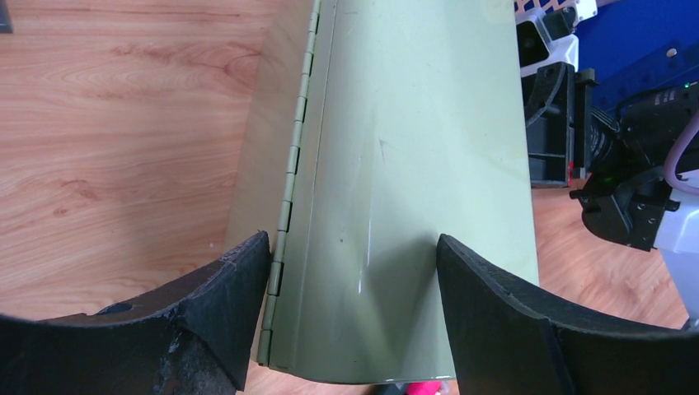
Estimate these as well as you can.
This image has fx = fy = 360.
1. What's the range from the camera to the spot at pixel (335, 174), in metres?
0.133 metres or so.
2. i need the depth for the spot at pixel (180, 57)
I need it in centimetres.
Estimated at 31.5 centimetres.
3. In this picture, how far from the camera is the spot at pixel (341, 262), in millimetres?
It's roughly 123 millimetres from the lens.
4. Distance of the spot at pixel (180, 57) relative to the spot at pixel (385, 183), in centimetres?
Approximately 27.2 centimetres.
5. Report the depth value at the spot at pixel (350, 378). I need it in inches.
The spot at pixel (350, 378) sits about 4.5 inches away.
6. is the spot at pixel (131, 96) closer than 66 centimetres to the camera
yep
